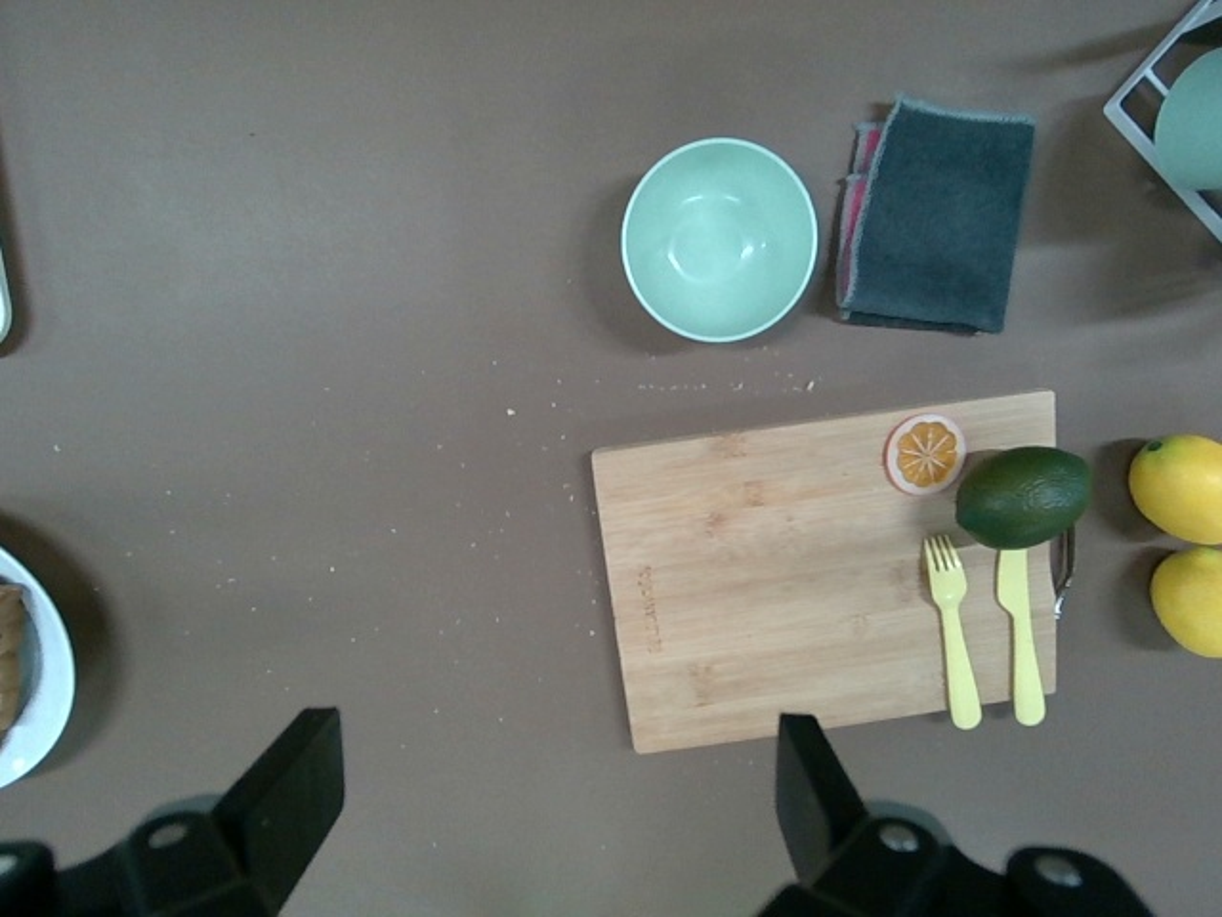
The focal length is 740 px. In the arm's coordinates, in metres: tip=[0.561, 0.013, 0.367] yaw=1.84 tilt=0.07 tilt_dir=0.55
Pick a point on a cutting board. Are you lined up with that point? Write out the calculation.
Cutting board: at (766, 572)
Going straight down, the gripper lands at: (585, 452)
Error right in the image: about 0.129 m
Error up in the image: about -0.088 m
Image right, in the arm's axes = (cos(yaw), sin(yaw)) = (cos(1.84), sin(1.84)) = (-0.266, 0.964)
Image up, in the arm's axes = (-sin(yaw), cos(yaw)) = (-0.964, -0.266)
Move = error right * image right + error up * image up = 0.129 * (-0.266, 0.964) + (-0.088) * (-0.964, -0.266) = (0.051, 0.148) m
New position = tip + move = (0.561, 0.013) + (0.051, 0.148) = (0.612, 0.161) m
Length of the move = sqrt(0.051^2 + 0.148^2) = 0.157 m
Lined up (within 0.02 m)? 0.157 >= 0.02, so no
